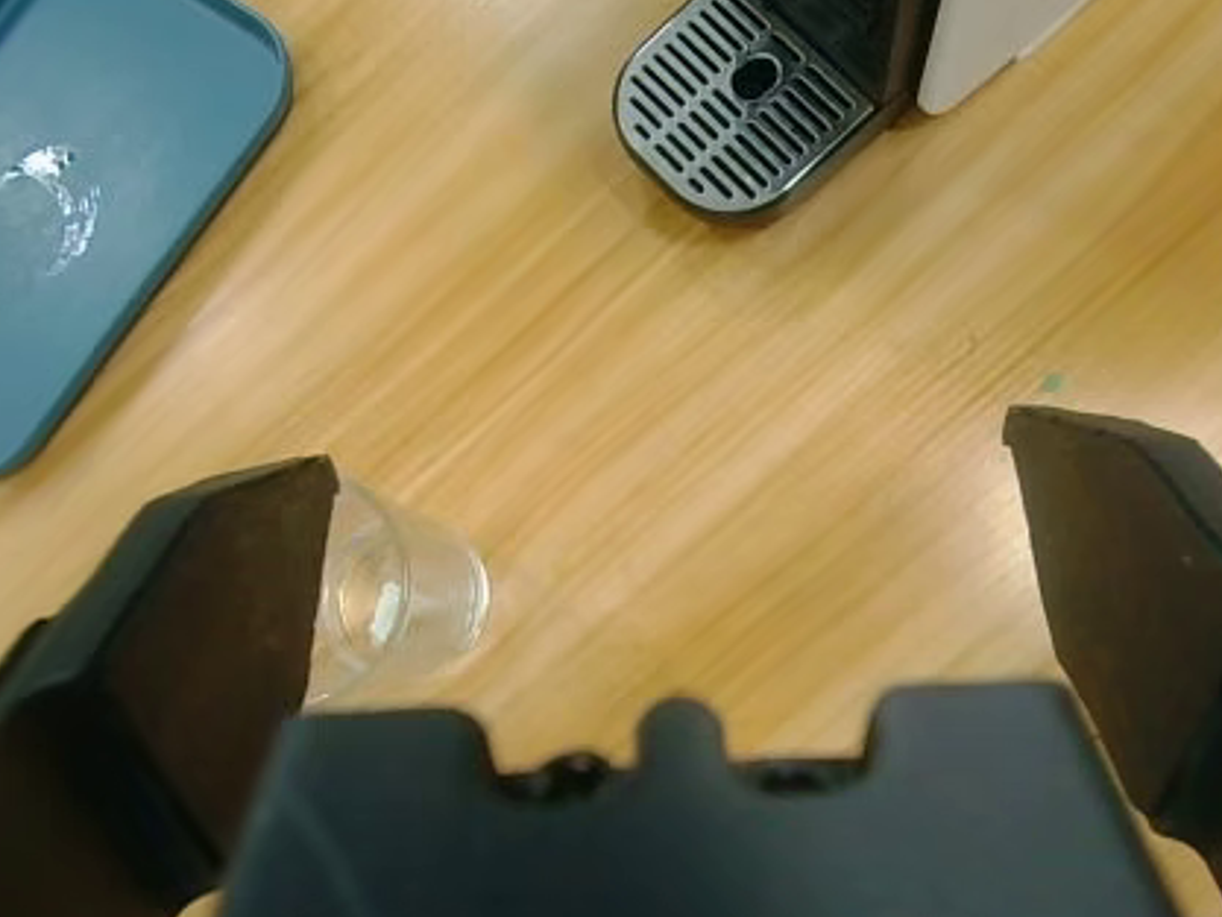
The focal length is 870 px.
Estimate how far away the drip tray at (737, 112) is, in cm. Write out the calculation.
Actual size: about 8.4 cm
Edges: (657, 35), (809, 186)
Size in the image = sqrt((809 - 657)^2 + (186 - 35)^2) = 214 px
Depth = focal length * actual size / size in the image = 870 * 8.4 / 214 = 34.1 cm
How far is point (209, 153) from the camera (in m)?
0.373
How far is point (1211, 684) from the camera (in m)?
0.080
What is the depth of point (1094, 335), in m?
0.321
